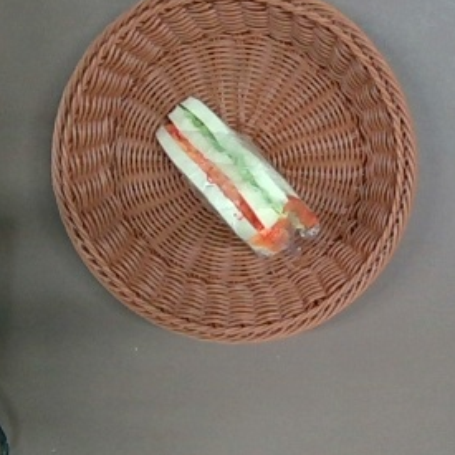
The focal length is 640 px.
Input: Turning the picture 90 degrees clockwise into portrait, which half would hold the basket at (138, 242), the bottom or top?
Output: top
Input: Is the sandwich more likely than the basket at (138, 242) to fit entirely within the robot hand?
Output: yes
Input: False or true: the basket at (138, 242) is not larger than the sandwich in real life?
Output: false
